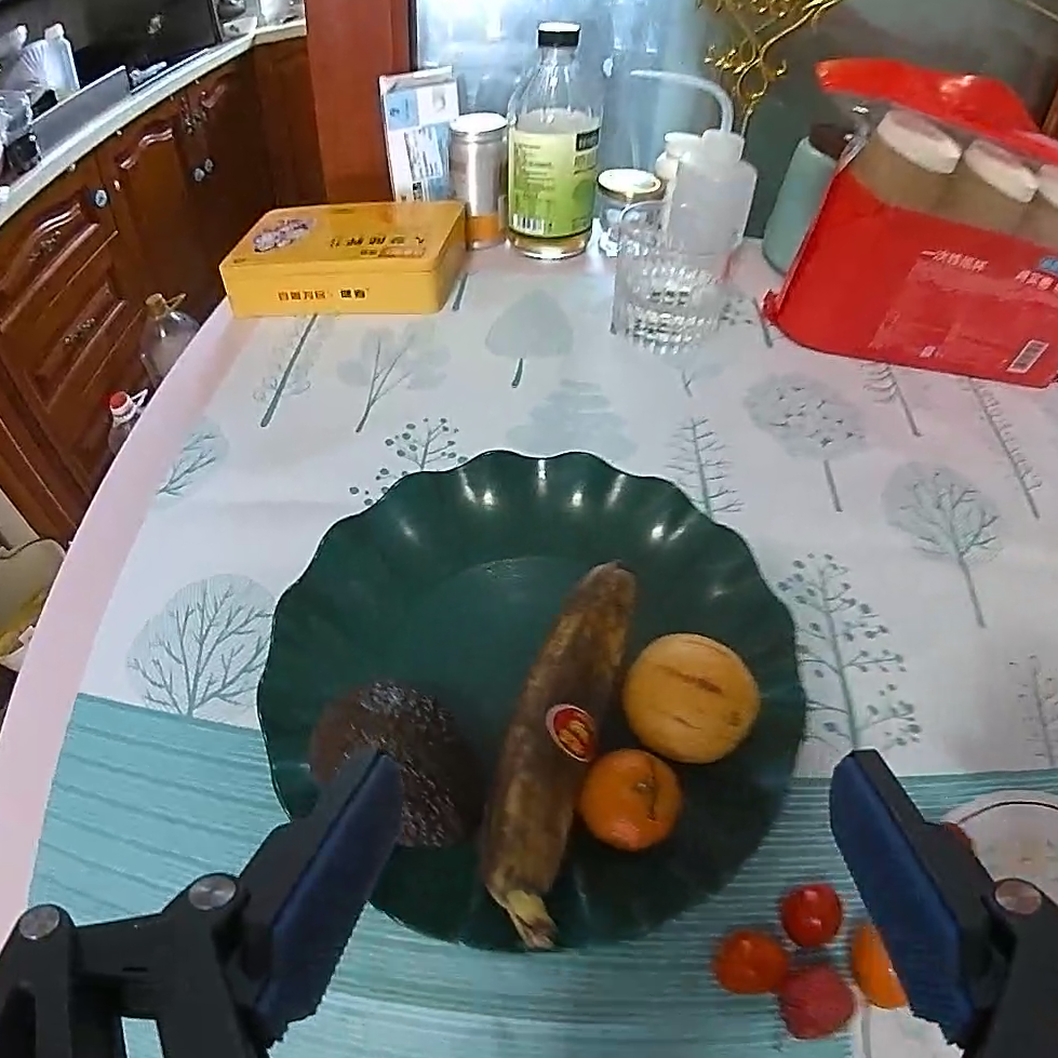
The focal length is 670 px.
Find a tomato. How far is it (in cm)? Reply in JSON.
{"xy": [752, 962], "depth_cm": 22.4}
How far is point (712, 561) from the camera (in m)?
0.326
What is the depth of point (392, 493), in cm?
32.4
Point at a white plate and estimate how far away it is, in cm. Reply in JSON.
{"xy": [1041, 841], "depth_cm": 27.7}
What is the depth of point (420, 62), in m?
0.435
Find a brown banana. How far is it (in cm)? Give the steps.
Location: (548, 742)
Endpoints: (504, 738), (591, 760)
Size in pixels = √((591 - 504)² + (760 - 738)²) = 90 px
Real size ≈ 3.5 cm
Distance = focal length · real size / size in pixels = 670 · 3.5 / 90 = 26.1 cm
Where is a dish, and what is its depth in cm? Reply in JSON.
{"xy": [440, 591], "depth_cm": 31.8}
